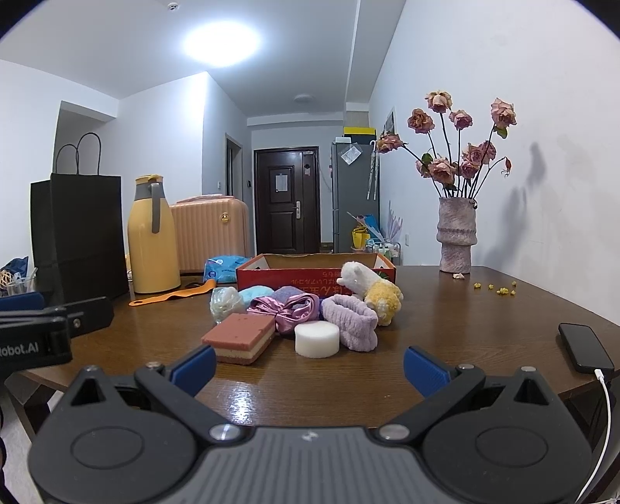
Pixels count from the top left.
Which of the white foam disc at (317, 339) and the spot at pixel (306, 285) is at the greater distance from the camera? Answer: the spot at pixel (306, 285)
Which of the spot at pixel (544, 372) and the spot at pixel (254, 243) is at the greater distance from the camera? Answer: the spot at pixel (254, 243)
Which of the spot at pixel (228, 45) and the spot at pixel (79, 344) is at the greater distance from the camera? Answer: the spot at pixel (228, 45)
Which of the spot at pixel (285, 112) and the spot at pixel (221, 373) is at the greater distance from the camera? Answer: the spot at pixel (285, 112)
